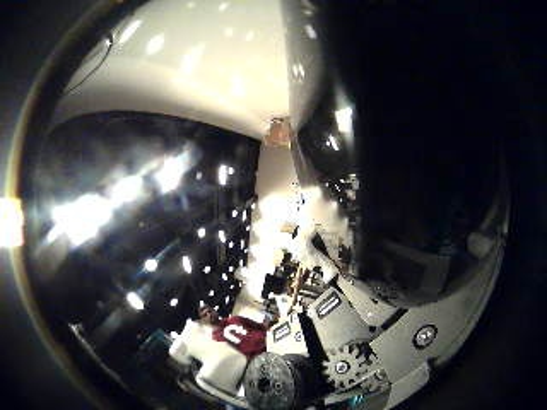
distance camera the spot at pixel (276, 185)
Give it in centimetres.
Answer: 563.2 centimetres
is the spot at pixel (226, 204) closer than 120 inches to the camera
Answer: no
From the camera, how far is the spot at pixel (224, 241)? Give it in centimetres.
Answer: 512.4 centimetres
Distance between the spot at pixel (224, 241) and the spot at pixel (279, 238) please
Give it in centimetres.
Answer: 236.3 centimetres
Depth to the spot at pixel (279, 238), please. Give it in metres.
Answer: 5.648 metres
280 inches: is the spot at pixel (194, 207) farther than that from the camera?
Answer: no
